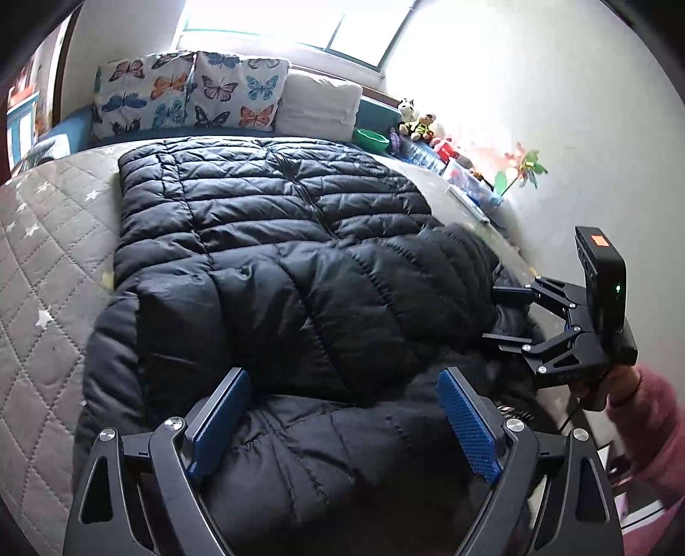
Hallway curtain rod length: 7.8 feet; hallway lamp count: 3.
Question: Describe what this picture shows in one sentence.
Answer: A black puffer jacket is spread out on a bed with a pale quilted cover, with a gripper's jaws in the foreground and another handheld gripper on the right.

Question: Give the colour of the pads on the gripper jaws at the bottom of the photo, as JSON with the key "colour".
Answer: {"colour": "blue"}

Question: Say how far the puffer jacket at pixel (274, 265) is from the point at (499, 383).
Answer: Approximately 0.214 meters.

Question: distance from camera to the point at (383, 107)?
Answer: Approximately 1.906 meters.

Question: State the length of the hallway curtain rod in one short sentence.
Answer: The hallway curtain rod is 7.8 feet long.

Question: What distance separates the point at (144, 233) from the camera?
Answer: Approximately 0.176 meters.

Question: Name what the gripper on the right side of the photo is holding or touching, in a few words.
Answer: the edge of the black jacket

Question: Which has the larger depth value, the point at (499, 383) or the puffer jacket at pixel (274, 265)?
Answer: The point at (499, 383).

